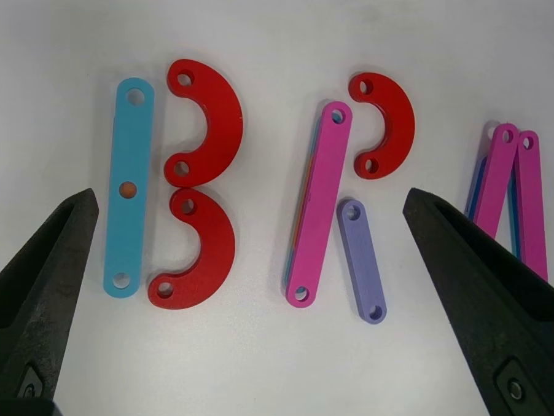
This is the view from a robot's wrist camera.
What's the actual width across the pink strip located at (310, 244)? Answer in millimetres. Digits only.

21

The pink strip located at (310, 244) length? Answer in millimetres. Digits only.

131

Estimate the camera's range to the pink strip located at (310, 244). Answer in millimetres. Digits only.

249

